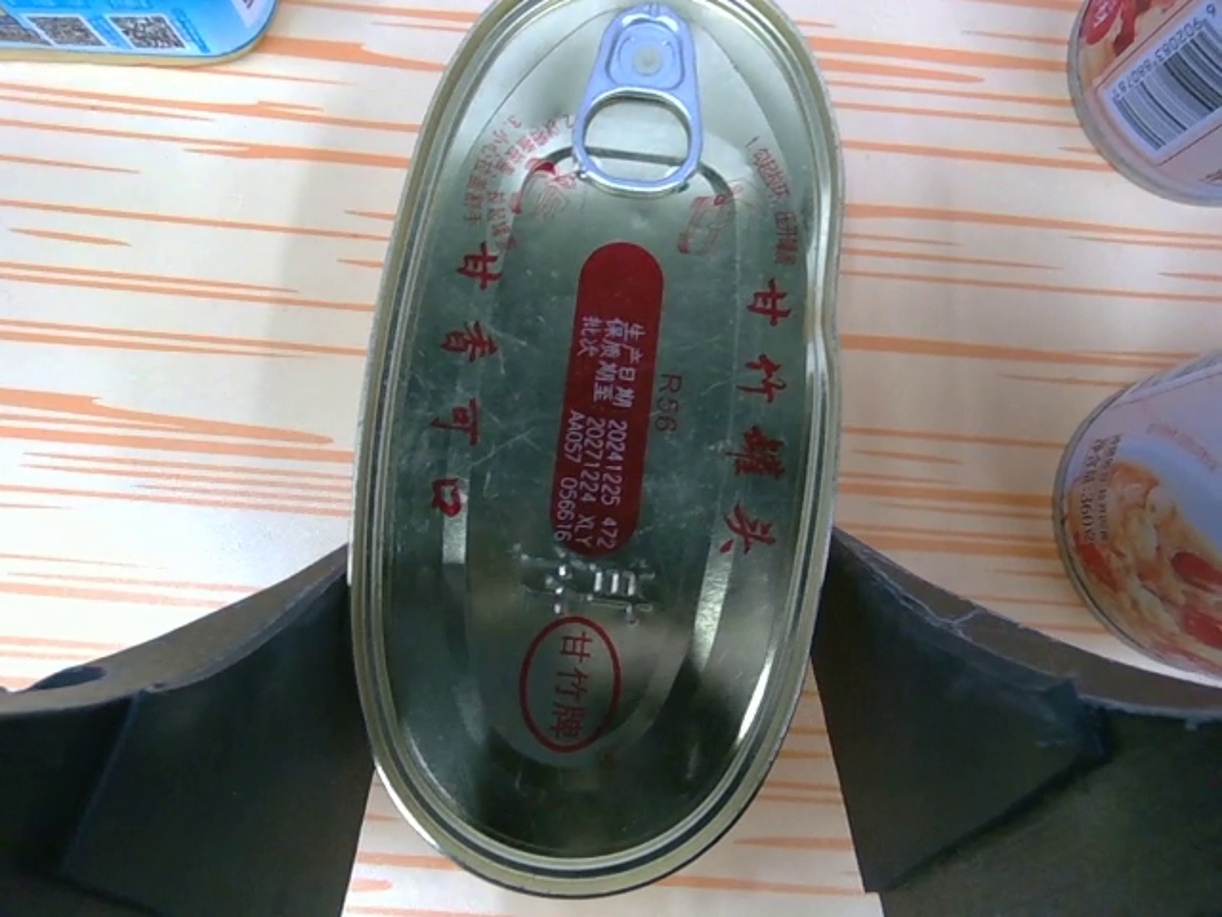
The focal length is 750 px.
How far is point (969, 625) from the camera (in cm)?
9.2
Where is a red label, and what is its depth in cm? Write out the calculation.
Position in the image: (617, 323)
Edge pixels: (590, 555), (623, 244)
Apparent size = √((623 − 590)² + (555 − 244)²) = 313 px
Actual size ≈ 4.7 cm
Distance = focal length × actual size / apparent size = 750 × 4.7 / 313 = 11.3 cm
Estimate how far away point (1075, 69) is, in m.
0.165
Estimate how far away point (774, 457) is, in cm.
11.2
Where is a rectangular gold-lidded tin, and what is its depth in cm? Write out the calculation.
Position in the image: (600, 428)
Edge pixels: (360, 432), (835, 457)
Apparent size = √((835 − 360)² + (457 − 432)²) = 476 px
Actual size ≈ 7.0 cm
Distance = focal length × actual size / apparent size = 750 × 7.0 / 476 = 11.0 cm
